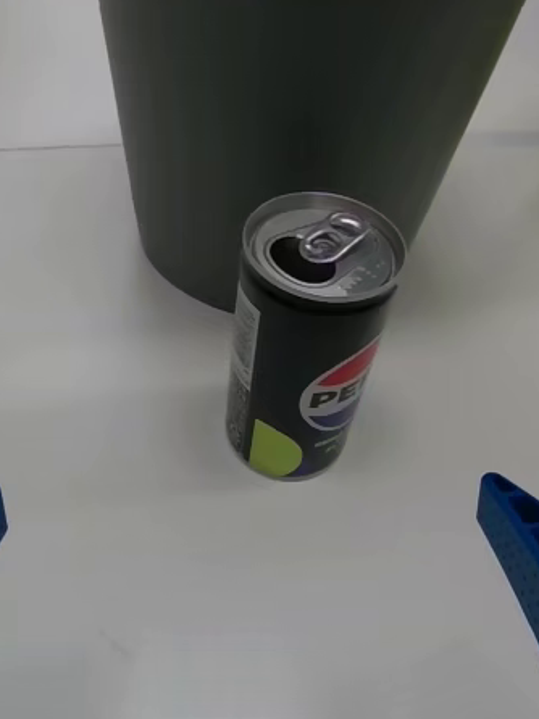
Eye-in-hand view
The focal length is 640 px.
Question: Which sits in front relative to the camera, point column 147, row 76 or point column 409, row 332?
A. point column 147, row 76 B. point column 409, row 332
Answer: A.

Question: Which is nearer to the camera, would you say: point column 412, row 558 or point column 536, row 229?
A. point column 412, row 558 B. point column 536, row 229
Answer: A.

Question: Depth-wise, which is further back, point column 415, row 184 or point column 359, row 597?
A. point column 415, row 184 B. point column 359, row 597
Answer: A.

Question: Give me the range from the camera to point column 299, row 524.
A. 12.6 cm B. 25.3 cm C. 6.2 cm
Answer: B.

Question: Length of the straight line joining point column 409, row 332 and point column 536, row 229?
A. 29.6 cm B. 13.5 cm
Answer: B.

